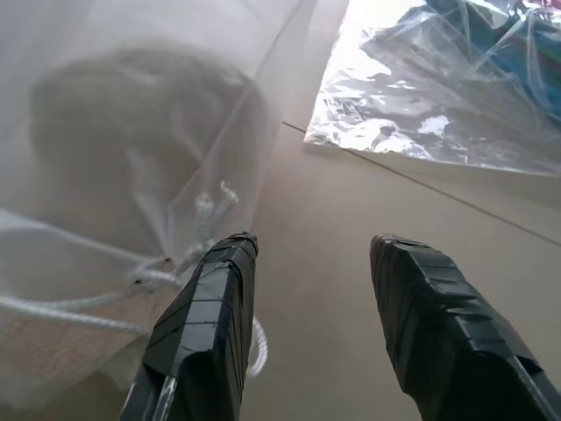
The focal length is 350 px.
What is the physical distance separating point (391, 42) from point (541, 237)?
6.64 inches

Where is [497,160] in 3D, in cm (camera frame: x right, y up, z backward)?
(13.3, 3.1, -20.6)

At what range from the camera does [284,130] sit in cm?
21.9

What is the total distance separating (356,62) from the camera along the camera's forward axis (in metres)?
0.250

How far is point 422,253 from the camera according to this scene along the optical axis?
0.079m

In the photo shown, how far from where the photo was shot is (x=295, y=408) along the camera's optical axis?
0.410 ft

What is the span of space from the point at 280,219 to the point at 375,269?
8.3cm

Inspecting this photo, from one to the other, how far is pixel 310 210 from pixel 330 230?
0.051 feet

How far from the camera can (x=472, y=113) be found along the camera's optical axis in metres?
0.224

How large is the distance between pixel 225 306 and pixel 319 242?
0.116 m

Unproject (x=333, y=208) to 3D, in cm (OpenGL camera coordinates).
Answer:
(3.1, 0.2, -18.8)

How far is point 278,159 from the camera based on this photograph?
0.204 metres

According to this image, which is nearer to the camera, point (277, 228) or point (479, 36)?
point (277, 228)

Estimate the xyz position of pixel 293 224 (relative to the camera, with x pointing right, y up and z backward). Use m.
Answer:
(0.008, -0.006, -0.180)

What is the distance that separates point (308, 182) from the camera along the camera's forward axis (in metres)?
0.197

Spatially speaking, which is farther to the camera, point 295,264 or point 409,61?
point 409,61

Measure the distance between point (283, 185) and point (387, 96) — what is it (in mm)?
103

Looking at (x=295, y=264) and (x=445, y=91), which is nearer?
(x=295, y=264)

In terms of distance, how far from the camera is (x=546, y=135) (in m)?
0.214

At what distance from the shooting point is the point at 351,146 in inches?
8.36

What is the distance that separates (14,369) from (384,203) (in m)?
0.184
